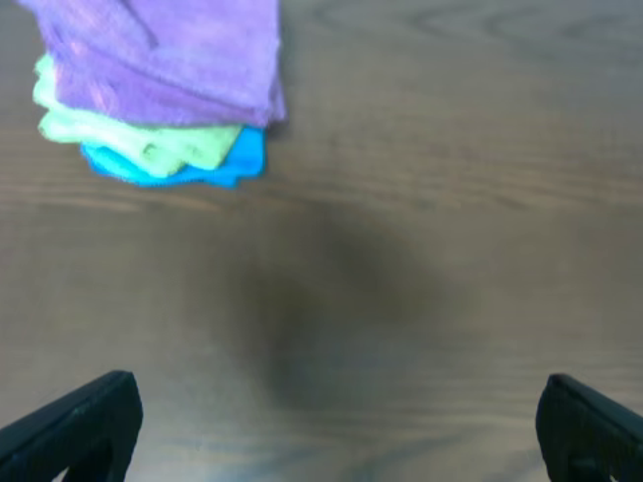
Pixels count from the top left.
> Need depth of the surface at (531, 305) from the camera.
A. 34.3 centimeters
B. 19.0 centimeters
A
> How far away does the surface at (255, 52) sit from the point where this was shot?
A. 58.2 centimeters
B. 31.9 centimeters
B
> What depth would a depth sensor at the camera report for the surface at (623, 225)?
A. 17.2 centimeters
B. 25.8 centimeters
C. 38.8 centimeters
C
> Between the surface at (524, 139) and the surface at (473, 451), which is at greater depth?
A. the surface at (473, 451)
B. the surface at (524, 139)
B
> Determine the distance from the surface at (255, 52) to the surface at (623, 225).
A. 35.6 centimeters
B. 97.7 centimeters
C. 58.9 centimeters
A
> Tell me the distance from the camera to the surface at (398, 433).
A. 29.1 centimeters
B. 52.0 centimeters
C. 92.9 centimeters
A
